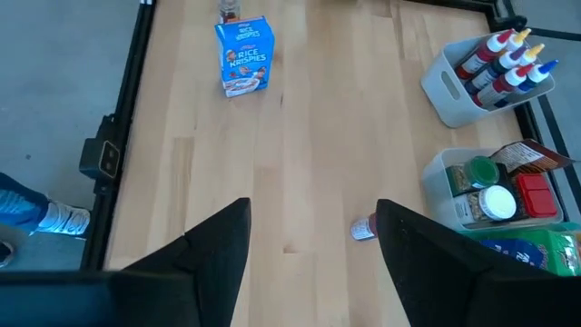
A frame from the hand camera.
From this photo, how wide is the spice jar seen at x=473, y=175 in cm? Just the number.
4.1
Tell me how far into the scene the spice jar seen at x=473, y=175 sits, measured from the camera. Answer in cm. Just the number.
40.5
